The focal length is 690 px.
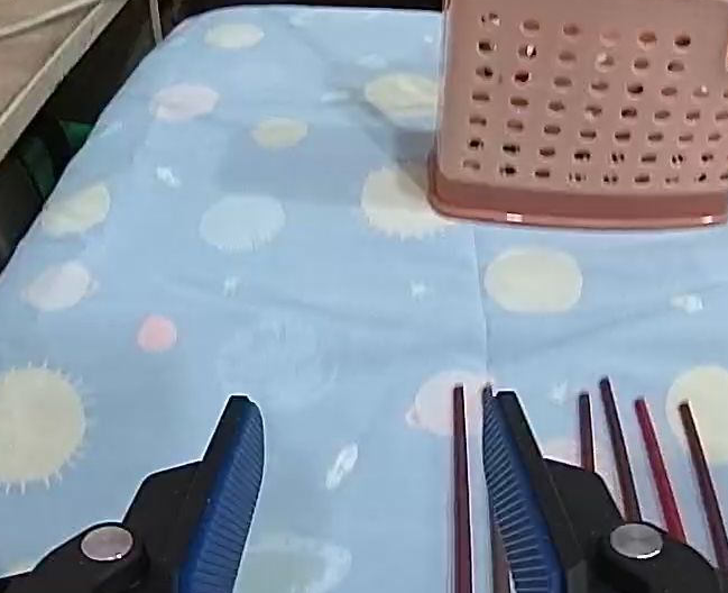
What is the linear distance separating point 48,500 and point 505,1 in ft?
0.972

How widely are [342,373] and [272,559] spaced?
9.3 cm

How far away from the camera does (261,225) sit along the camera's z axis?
1.230 ft

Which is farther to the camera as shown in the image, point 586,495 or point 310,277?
point 310,277

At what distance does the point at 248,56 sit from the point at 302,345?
277 millimetres

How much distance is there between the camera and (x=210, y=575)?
3.36 inches

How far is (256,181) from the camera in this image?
399 mm

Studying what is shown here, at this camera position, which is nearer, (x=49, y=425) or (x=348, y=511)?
(x=348, y=511)

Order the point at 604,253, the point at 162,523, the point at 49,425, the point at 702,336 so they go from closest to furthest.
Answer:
1. the point at 162,523
2. the point at 49,425
3. the point at 702,336
4. the point at 604,253

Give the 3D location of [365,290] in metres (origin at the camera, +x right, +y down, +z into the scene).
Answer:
(0.001, -0.003, 0.345)

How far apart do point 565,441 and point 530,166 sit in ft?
0.483

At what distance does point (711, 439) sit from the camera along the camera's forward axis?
11.16 inches

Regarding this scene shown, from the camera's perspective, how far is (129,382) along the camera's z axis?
1.006ft

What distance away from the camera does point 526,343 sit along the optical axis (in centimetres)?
32.2

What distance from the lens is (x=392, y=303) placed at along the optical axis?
1.110ft

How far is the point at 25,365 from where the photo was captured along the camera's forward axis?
309 mm

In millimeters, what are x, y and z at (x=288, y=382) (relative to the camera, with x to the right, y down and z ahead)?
(-34, 39, 308)

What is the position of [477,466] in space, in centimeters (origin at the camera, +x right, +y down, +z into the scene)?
(4.7, 7.2, 28.1)

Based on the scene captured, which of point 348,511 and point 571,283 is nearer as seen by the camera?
point 348,511

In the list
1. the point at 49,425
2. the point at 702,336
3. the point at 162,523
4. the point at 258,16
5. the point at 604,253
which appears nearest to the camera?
the point at 162,523

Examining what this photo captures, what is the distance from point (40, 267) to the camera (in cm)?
35.2

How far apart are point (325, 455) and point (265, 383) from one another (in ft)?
0.148

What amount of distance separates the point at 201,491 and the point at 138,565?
0.018 m
